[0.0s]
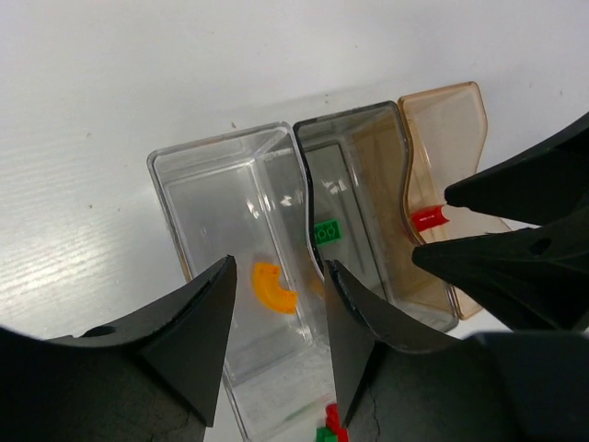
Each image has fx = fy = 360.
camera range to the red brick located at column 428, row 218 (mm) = 306
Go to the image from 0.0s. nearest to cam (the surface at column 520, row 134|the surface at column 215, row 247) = surface at column 215, row 247
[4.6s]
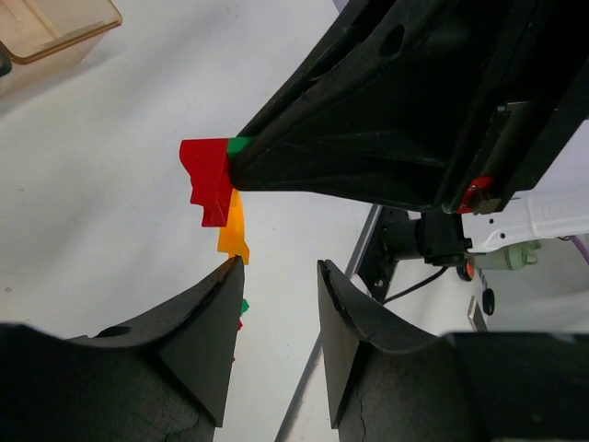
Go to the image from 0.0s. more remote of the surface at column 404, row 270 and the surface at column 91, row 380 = surface at column 404, row 270
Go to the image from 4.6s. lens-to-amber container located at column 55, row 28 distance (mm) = 265
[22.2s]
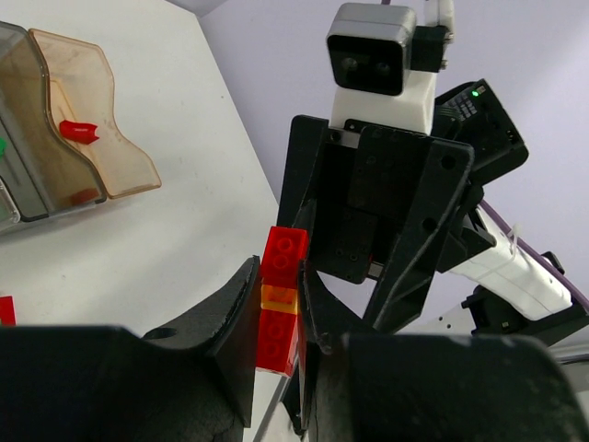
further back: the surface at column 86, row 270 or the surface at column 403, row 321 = surface at column 86, row 270
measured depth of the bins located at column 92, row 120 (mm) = 399
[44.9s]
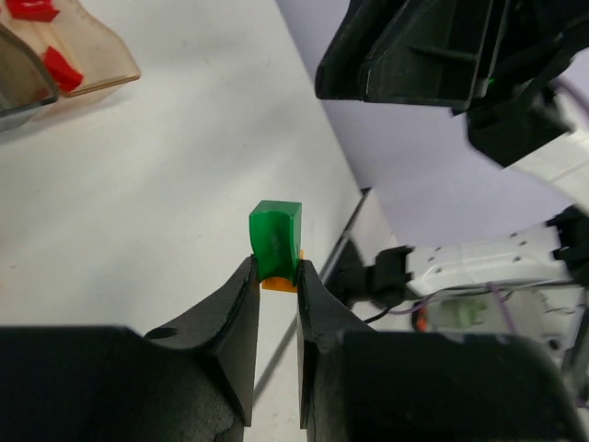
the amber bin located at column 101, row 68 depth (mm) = 332
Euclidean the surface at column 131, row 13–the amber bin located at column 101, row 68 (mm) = 114
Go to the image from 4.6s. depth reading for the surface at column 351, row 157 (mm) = 131
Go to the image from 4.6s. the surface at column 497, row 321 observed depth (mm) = 1097
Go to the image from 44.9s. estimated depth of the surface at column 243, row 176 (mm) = 504
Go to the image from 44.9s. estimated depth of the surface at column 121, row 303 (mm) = 333
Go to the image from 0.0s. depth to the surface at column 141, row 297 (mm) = 228
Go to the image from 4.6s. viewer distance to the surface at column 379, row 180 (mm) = 136
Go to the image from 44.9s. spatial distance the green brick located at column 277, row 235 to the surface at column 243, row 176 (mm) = 385
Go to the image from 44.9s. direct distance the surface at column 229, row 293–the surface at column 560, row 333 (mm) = 963
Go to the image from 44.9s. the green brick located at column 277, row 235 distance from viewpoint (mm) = 130
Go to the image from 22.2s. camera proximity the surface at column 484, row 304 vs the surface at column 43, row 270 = surface at column 43, row 270
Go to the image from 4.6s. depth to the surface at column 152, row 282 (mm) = 294
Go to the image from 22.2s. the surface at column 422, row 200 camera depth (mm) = 183
